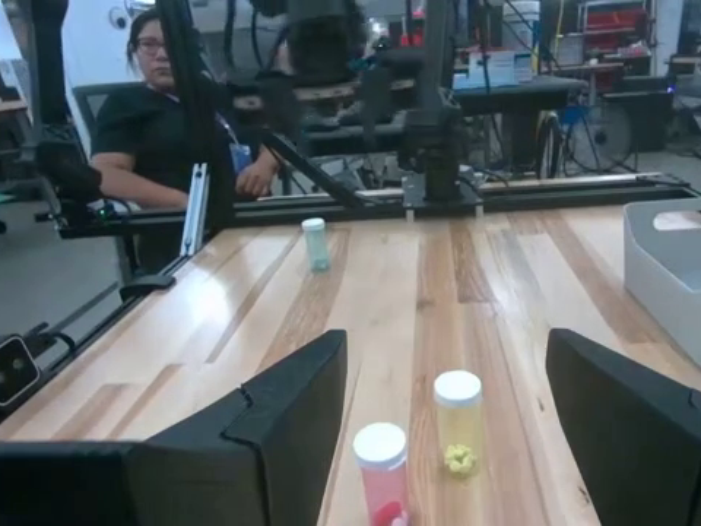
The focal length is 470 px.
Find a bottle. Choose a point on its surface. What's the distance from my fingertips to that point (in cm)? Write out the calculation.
Where the fingertips would meet: pixel (448, 345), depth ≈ 10.9 cm
Bottle: pixel (380, 443), depth ≈ 23.5 cm
Forward = object depth - fingertip depth = 23.5 - 10.9 = 12.6 cm
Right of the fingertips ≈ -2.1 cm
Down from the fingertips ≈ 7.0 cm
Straight-line distance = sqrt(forward^2 + right^2 + down^2) = sqrt(12.6^2 + (-2.1)^2 + 7.0^2) = 14.6 cm
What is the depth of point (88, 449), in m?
0.035
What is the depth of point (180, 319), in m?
0.496
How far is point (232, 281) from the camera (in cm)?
57.5
